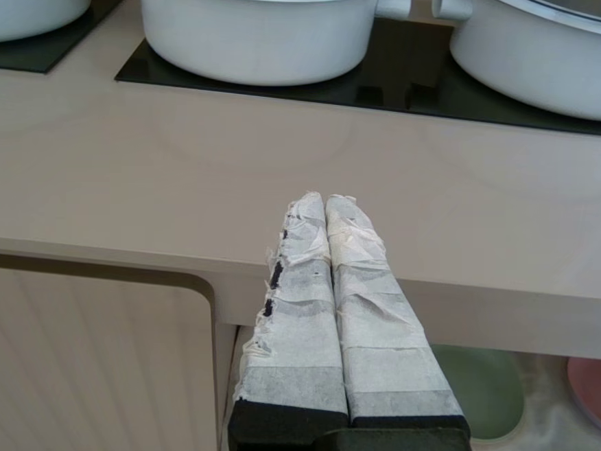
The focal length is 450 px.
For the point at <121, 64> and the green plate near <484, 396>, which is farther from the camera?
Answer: the green plate near <484, 396>
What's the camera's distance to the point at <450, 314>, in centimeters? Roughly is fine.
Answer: 37 centimeters
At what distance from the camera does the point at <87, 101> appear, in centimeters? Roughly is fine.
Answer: 48 centimeters
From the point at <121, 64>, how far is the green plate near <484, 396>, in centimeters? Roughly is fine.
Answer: 74 centimeters
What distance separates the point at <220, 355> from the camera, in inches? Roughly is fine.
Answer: 17 inches
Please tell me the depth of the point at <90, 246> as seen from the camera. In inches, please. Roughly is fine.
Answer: 13 inches
